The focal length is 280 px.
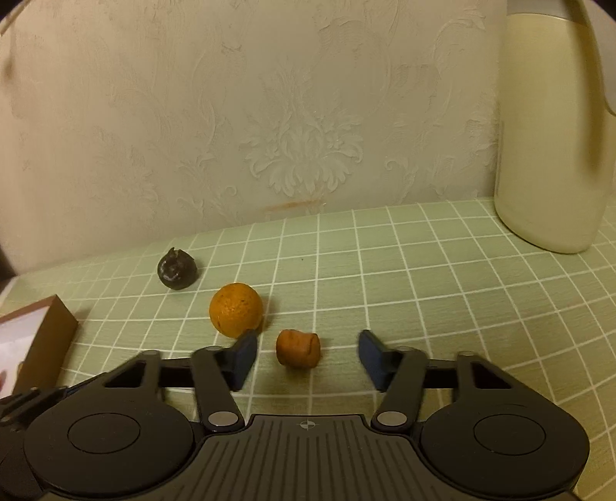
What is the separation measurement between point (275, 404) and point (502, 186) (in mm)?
279

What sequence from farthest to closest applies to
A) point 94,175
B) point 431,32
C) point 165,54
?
1. point 94,175
2. point 165,54
3. point 431,32

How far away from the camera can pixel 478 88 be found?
9.14 inches

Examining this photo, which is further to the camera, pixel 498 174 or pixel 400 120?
pixel 400 120

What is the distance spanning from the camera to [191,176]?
324 millimetres

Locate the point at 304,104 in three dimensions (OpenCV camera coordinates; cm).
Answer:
(-0.4, -16.9, 26.9)

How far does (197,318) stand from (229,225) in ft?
0.546

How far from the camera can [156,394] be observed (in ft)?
0.202

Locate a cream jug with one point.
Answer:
(554,135)

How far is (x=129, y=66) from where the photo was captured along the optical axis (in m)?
0.229

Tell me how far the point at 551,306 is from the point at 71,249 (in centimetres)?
66.9

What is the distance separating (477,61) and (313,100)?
193 mm

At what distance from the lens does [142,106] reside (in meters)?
0.265

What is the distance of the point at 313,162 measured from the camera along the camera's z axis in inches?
12.19

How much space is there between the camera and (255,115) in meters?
0.278

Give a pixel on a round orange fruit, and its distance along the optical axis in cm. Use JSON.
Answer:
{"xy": [236, 309], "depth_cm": 18.6}

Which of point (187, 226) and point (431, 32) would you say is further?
point (187, 226)

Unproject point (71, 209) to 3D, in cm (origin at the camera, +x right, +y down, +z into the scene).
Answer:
(-39.2, -9.4, 35.0)

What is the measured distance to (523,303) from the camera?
0.172 meters
